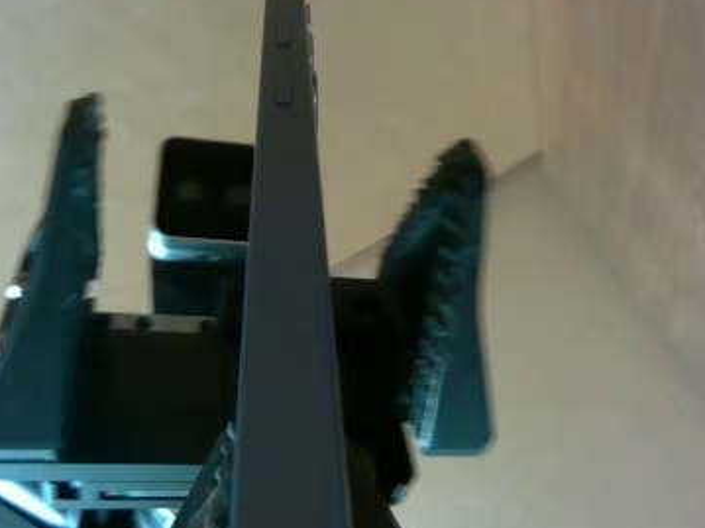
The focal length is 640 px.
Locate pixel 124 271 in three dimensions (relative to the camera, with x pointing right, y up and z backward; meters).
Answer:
(-0.262, -0.009, -0.716)

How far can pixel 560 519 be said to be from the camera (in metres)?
0.873

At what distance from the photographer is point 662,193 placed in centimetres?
58.6

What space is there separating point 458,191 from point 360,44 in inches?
17.57

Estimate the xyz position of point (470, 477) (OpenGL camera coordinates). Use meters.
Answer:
(0.161, -0.295, -0.911)

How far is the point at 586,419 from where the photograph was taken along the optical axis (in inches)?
34.74

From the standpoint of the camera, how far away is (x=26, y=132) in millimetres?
476

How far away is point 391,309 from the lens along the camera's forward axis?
0.198m

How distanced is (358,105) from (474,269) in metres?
0.507

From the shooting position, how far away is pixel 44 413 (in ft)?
0.461

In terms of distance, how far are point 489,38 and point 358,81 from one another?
0.146m

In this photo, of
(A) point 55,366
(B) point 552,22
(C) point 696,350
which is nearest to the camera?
(A) point 55,366

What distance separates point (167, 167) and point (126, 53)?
10.78 inches

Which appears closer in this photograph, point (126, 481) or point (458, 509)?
point (126, 481)

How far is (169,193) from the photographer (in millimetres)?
225

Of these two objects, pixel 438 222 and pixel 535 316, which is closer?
pixel 438 222

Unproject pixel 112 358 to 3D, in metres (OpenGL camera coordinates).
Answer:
(-0.068, -0.026, -0.176)

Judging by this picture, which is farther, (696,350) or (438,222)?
(696,350)

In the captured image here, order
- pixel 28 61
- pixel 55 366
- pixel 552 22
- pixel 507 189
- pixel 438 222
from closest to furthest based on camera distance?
pixel 55 366, pixel 438 222, pixel 28 61, pixel 552 22, pixel 507 189

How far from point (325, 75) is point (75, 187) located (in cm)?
47.9

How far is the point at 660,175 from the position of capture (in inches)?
22.29

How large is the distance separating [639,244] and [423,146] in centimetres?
26.9

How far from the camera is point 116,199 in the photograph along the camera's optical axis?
0.594 meters
